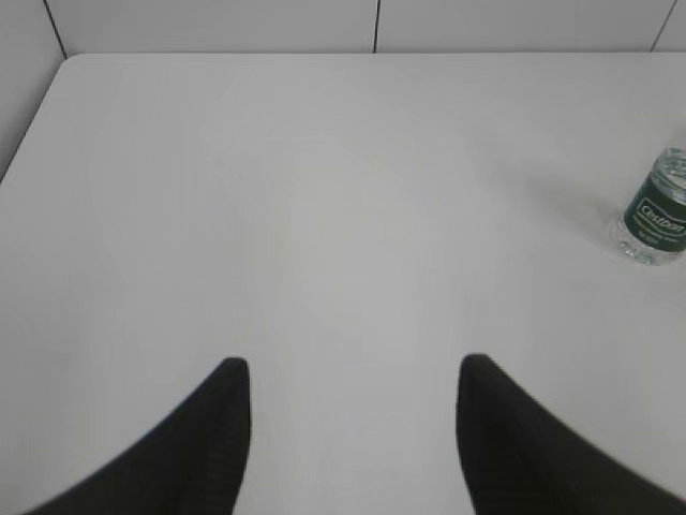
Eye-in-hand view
Which side of the fingers is the bottle at (651, 227) on, and how far over? Use inches. Answer: right: 9.6 inches
Along the tool's pointing axis, how far past the tip is the bottle at (651, 227)? Use inches. Answer: about 12.1 inches
